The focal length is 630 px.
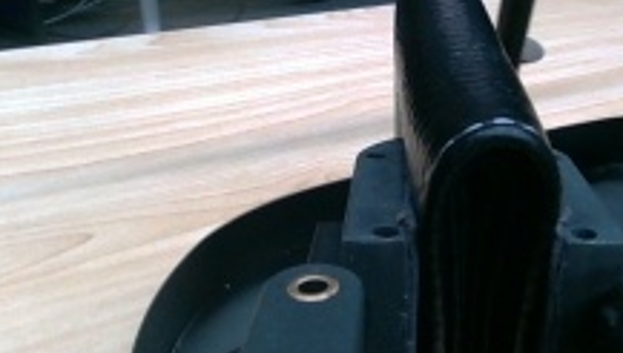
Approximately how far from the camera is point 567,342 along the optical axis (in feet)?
0.25

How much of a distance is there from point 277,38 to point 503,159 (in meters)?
0.35

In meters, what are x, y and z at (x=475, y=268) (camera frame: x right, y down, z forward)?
(0.022, 0.012, 0.080)

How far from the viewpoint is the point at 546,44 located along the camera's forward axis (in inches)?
16.57

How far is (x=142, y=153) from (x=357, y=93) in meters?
0.12

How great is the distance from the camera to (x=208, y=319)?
0.23 metres

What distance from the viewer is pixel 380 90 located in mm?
364

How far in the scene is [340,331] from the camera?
0.216 feet

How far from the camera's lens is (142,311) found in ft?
0.77

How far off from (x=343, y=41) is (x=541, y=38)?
0.14 meters

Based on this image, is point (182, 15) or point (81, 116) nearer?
point (81, 116)

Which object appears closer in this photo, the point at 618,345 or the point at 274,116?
the point at 618,345

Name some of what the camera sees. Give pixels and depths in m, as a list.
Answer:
- black wallet (472,159): 0.074 m

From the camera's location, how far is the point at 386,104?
0.35 metres

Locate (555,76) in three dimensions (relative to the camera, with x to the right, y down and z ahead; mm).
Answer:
(158, -65, 384)

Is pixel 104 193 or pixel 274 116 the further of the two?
pixel 274 116

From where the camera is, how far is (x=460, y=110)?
79mm

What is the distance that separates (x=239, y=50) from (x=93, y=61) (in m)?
0.08
